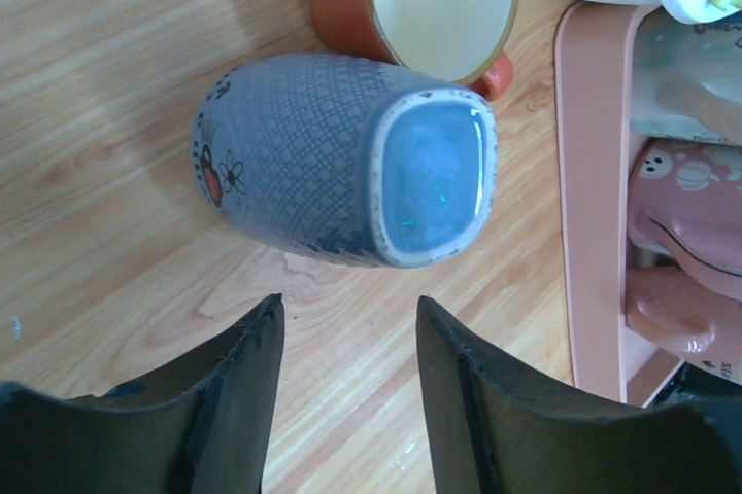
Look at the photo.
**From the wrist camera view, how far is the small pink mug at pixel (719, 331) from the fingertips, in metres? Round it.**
0.26 metres away.

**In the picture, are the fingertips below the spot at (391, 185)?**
Yes.

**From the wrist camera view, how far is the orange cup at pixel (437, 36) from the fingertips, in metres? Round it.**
0.09 metres away.

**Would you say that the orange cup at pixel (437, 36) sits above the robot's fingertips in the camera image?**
Yes.

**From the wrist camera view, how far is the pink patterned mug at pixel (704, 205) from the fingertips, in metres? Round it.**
0.25 metres away.

